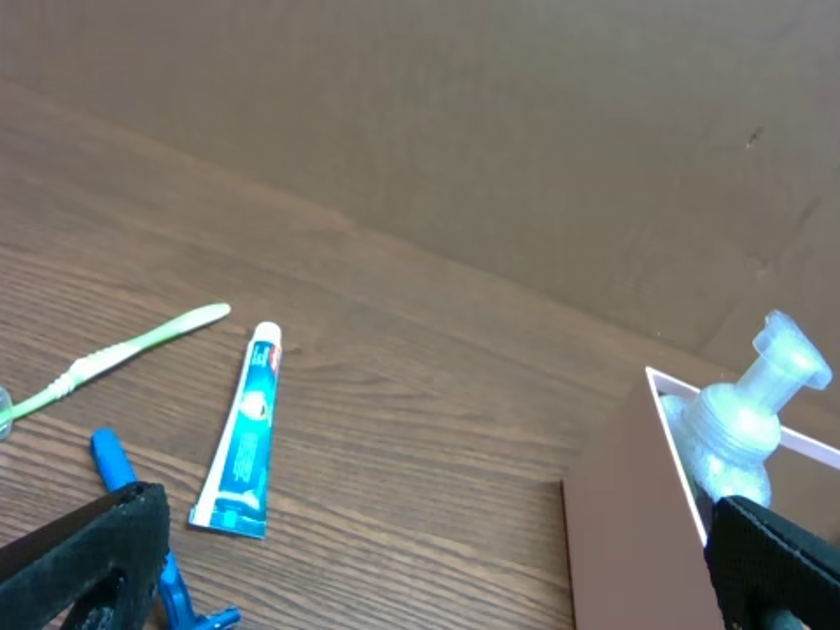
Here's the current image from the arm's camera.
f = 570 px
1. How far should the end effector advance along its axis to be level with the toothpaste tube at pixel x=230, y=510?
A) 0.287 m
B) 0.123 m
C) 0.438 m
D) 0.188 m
B) 0.123 m
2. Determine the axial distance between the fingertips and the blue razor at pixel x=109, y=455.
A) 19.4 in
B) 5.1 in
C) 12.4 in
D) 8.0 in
B) 5.1 in
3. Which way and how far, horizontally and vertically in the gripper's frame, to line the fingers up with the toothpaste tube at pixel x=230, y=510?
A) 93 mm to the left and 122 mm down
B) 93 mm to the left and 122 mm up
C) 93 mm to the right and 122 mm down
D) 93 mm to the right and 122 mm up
A) 93 mm to the left and 122 mm down
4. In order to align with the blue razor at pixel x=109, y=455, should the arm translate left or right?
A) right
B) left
B) left
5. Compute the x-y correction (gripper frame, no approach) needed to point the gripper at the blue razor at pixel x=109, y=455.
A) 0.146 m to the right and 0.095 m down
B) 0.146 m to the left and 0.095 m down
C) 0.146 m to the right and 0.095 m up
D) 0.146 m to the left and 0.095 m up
B) 0.146 m to the left and 0.095 m down
